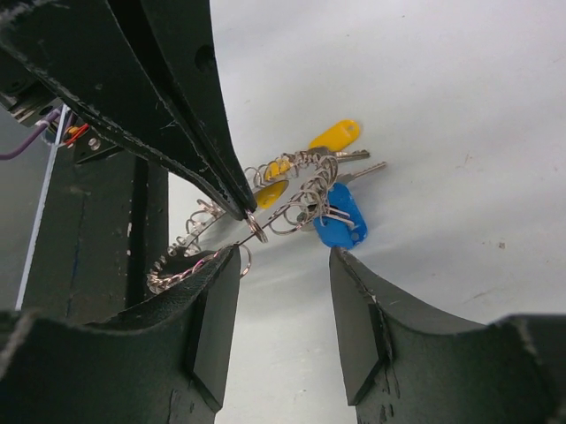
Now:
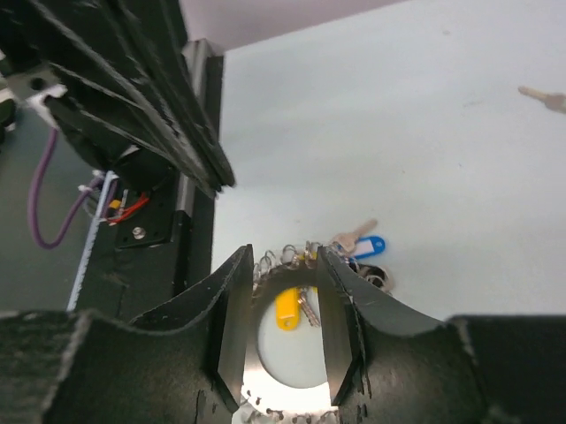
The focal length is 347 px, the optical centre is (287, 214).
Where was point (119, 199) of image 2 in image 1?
[76, 125]
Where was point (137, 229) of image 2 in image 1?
[92, 140]
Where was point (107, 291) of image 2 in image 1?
[70, 203]
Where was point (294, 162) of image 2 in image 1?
[243, 55]
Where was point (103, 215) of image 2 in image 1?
[61, 141]
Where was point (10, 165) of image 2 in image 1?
out of view
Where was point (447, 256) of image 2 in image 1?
[396, 99]
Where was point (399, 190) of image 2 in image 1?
[346, 55]
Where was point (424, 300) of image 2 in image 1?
[376, 141]
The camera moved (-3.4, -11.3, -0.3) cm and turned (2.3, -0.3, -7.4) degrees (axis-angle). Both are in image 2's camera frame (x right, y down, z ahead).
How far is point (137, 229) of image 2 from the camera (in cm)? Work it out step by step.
Same point in image 1: (92, 140)
Lens distortion: small
Without the rotation = (92, 140) rotated by (-2.3, 0.3, 7.4) degrees = (106, 131)
Parallax in y = 131 - 229 = -98 px
Pixels from centre = 131 - 214 = -83 px
Depth = (focal length × move down - pixels from centre × move ahead) / parallax = (347 × (-11.3) - (-83) × (-0.3)) / (-98) = (-3921.1 - 24.9) / (-98) = -3946 / (-98) = 40.3 cm
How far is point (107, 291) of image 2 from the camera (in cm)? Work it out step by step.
Same point in image 1: (70, 203)
Lens distortion: small
Without the rotation = (70, 203) rotated by (-2.3, 0.3, 7.4) degrees = (75, 189)
Parallax in y = 189 - 291 = -102 px
Pixels from centre = 189 - 214 = -25 px
Depth = (focal length × move down - pixels from centre × move ahead) / parallax = (347 × (-11.3) - (-25) × (-0.3)) / (-102) = (-3921.1 - 7.5) / (-102) = -3928.6 / (-102) = 38.5 cm
